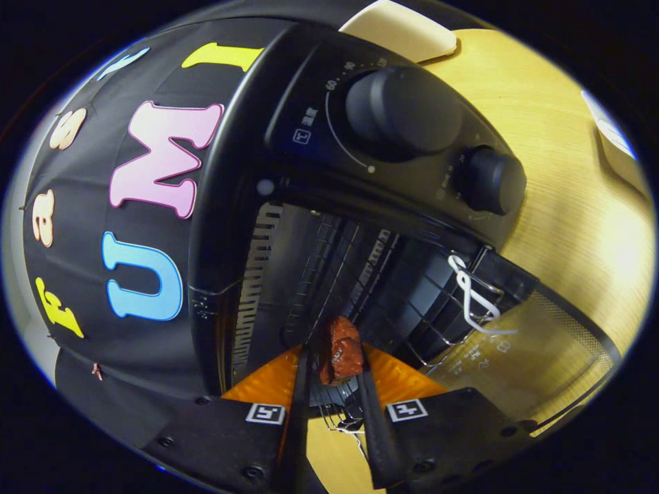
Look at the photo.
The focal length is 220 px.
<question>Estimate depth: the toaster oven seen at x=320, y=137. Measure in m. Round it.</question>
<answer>0.06 meters</answer>
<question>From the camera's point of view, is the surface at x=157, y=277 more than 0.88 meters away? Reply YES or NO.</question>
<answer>NO</answer>
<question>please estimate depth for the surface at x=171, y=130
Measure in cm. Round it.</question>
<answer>39 centimeters</answer>
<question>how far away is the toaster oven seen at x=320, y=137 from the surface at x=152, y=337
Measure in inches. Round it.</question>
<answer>36 inches</answer>
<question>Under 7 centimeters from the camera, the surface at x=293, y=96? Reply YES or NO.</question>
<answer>YES</answer>
